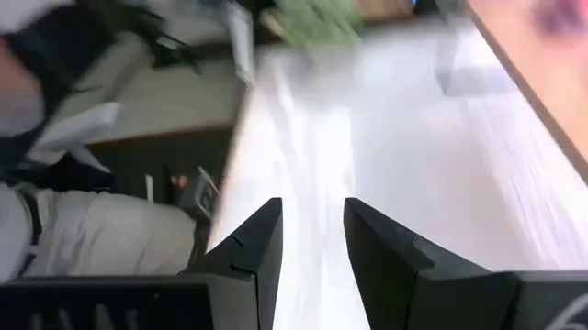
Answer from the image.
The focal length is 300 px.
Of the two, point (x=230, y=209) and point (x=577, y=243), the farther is point (x=230, y=209).
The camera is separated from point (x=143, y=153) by 196.5 centimetres.
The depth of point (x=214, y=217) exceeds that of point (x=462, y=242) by 8.4 centimetres.
